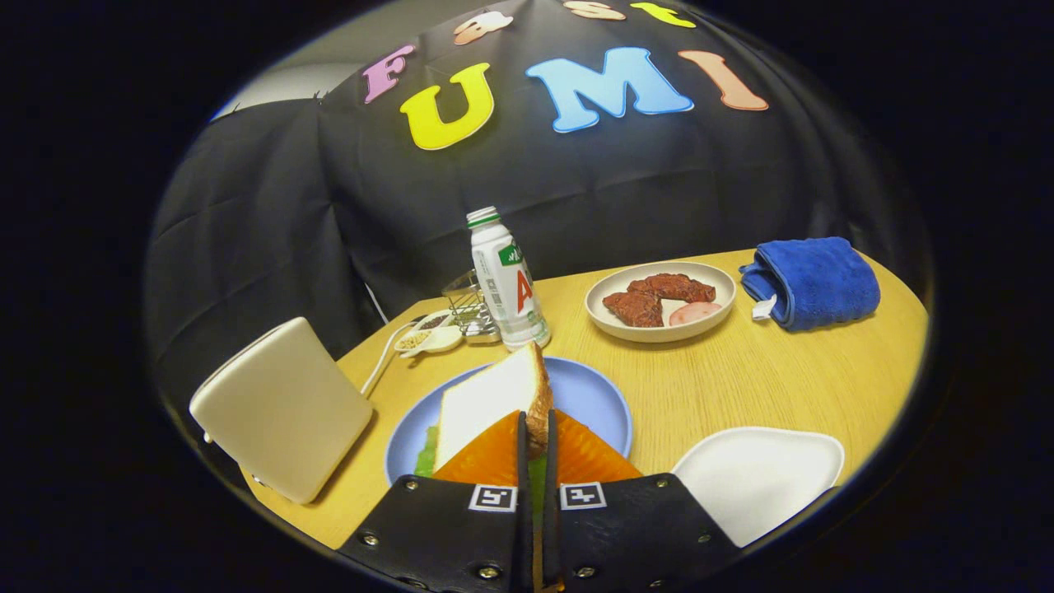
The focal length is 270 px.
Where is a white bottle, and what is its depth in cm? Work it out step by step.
Pixel: (503, 274)
Edge pixels: (482, 288), (529, 272)
Span in pixels = √((529 - 482)² + (288 - 272)²) = 50 px
Real span ≈ 5.9 cm
Distance from the camera = focal length × real span / span in pixels = 270 × 5.9 / 50 = 31.9 cm
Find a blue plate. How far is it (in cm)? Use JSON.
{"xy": [587, 396], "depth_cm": 22.7}
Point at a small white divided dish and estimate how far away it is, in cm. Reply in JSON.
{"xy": [701, 273], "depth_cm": 36.6}
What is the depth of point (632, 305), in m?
0.341
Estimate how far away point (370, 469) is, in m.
0.189
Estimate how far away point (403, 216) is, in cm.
72.0
